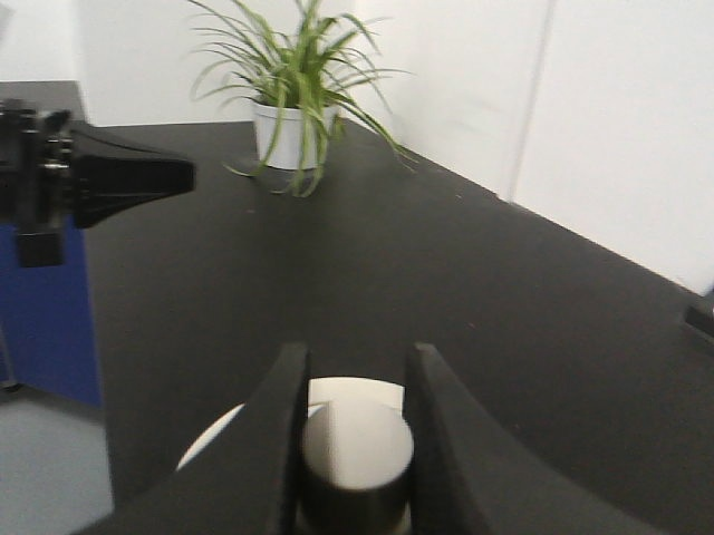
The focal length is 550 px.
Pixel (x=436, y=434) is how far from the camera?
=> 8.7 centimetres
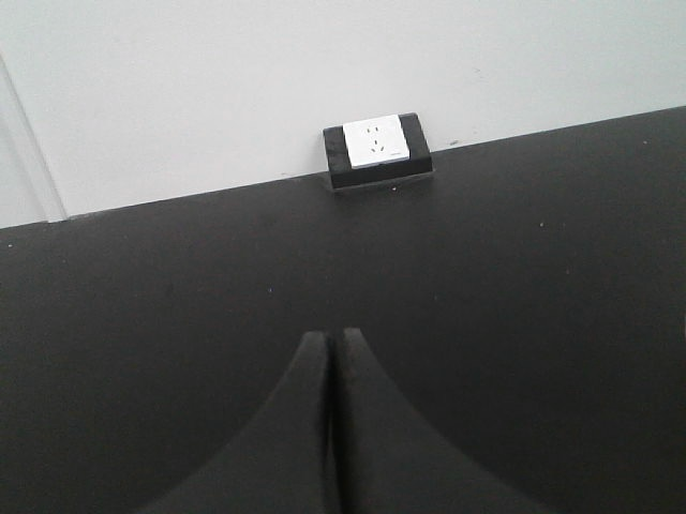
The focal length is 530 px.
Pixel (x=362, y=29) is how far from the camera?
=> 75.8 centimetres
